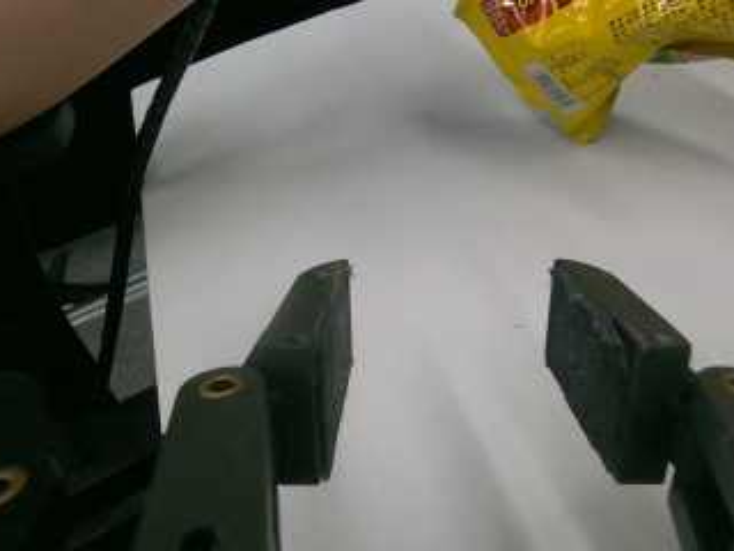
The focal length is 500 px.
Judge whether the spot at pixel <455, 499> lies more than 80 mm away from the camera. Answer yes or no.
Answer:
yes
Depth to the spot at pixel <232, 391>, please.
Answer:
70 mm
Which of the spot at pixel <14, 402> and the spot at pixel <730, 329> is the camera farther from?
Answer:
the spot at pixel <14, 402>
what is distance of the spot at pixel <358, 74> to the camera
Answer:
354 mm
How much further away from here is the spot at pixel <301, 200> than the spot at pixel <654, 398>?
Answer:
208 mm
